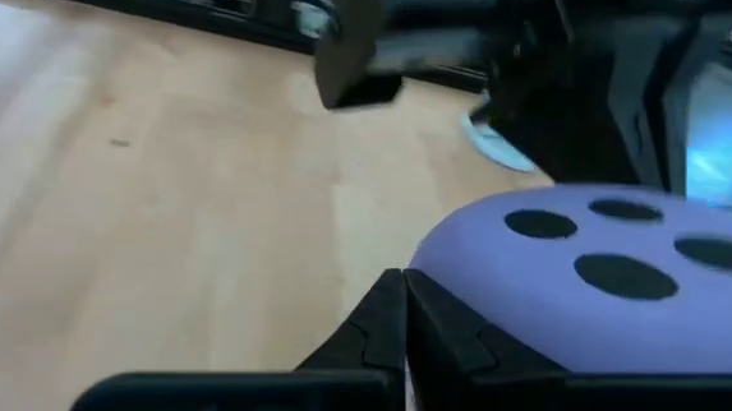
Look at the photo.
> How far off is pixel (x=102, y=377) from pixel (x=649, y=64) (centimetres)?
about 25.4 cm
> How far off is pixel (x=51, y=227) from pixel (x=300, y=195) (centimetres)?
about 15.3 cm
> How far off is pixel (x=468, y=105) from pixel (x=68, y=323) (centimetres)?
about 44.9 cm
